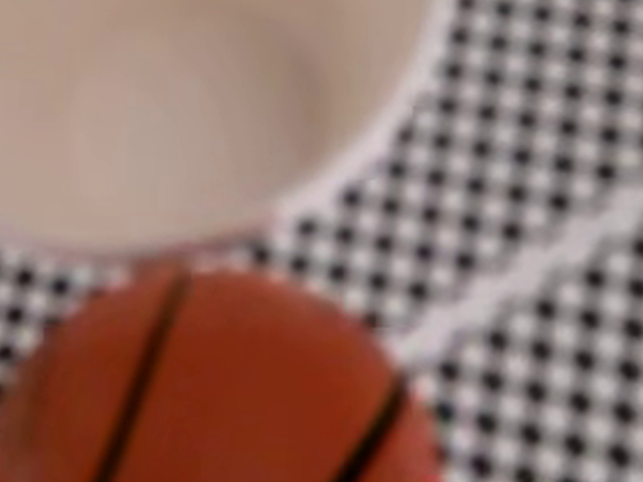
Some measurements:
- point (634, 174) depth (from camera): 21.2 cm
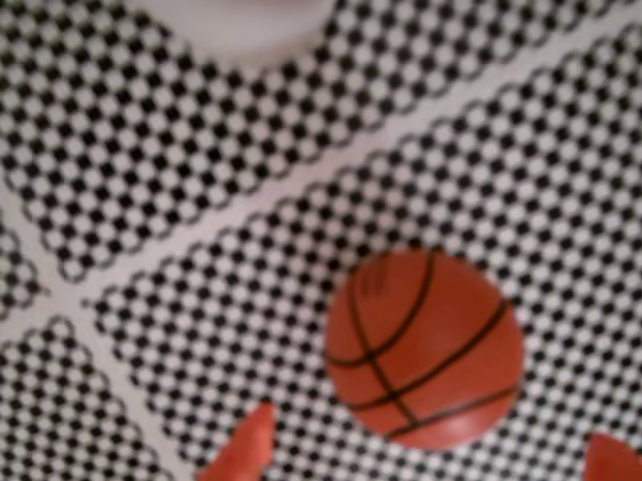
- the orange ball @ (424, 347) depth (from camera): 8.2 cm
